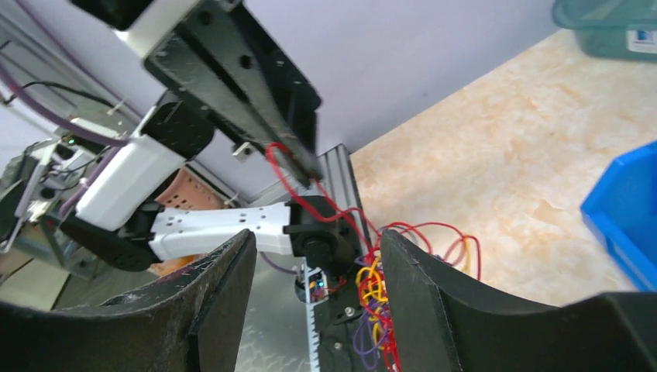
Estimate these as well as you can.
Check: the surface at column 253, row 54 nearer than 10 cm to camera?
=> nope
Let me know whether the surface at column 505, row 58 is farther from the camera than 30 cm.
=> yep
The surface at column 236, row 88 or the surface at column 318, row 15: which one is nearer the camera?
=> the surface at column 236, row 88
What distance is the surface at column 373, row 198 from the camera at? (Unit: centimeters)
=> 62.2 cm
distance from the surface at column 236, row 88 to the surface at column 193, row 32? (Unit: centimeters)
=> 3.9 cm
